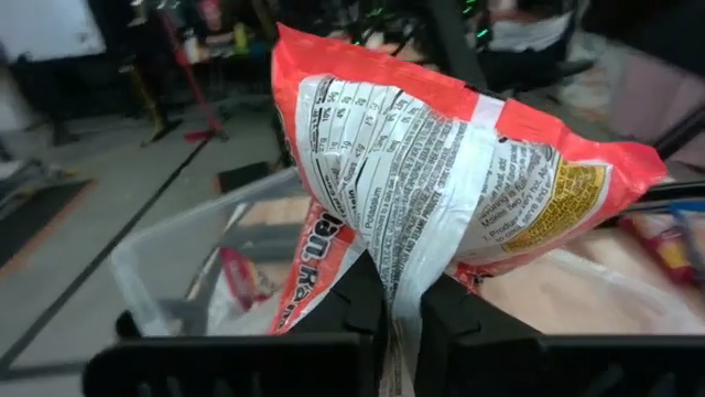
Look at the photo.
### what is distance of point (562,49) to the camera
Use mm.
~2047 millimeters

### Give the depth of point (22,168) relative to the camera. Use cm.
~310.1 centimeters

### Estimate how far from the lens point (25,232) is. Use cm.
~248.4 centimeters

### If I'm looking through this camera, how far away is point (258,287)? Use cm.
~33.5 centimeters

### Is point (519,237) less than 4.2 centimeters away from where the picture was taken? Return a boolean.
False

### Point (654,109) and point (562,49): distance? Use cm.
~116.1 centimeters

